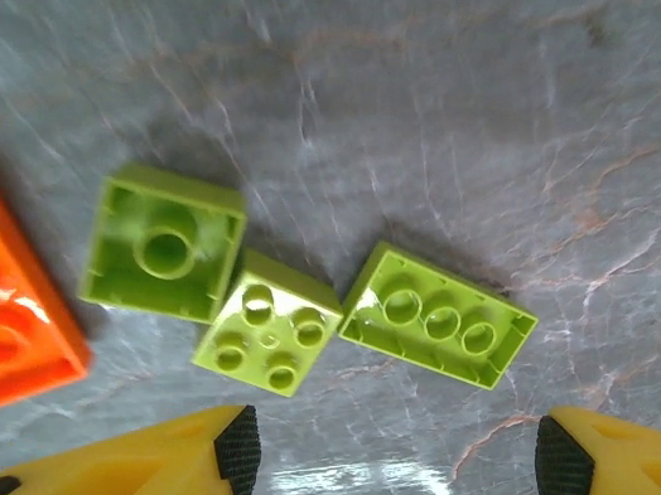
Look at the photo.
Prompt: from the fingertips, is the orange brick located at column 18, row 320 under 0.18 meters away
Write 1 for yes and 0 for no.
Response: 1

